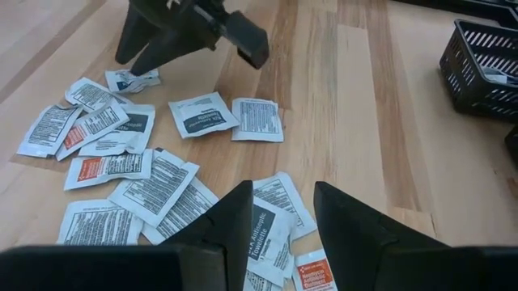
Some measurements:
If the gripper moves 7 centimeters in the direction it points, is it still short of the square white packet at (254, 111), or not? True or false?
True.
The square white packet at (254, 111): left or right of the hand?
Left.
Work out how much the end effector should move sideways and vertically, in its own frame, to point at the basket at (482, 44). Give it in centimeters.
Right 26.4 centimeters; up 6.1 centimeters.
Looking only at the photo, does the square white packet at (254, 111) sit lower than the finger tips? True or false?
False.
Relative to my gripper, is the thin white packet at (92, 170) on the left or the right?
Left.
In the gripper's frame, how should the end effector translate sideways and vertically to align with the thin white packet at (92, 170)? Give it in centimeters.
Left 14.0 centimeters; down 3.3 centimeters.
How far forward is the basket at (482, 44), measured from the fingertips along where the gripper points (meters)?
0.248 meters.
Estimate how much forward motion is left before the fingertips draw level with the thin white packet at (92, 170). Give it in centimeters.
8.6 centimeters.
